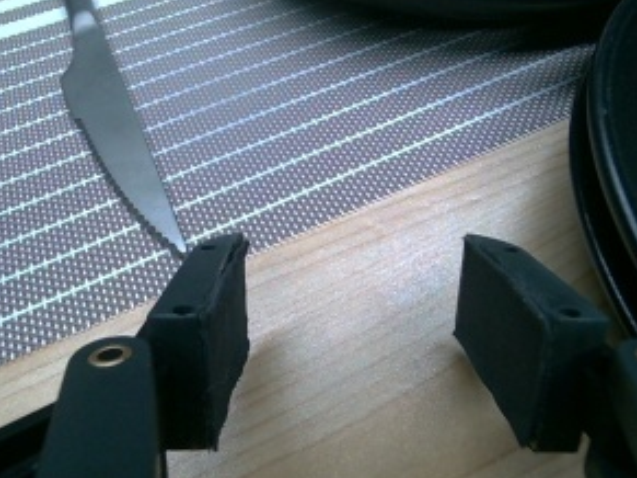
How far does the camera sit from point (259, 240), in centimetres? 13.0cm
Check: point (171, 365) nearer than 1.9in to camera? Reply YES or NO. NO
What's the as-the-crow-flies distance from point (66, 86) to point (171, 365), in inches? 5.7in
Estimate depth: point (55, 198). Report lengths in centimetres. 14.3cm
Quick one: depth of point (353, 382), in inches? 4.2in
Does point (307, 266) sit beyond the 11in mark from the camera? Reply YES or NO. NO
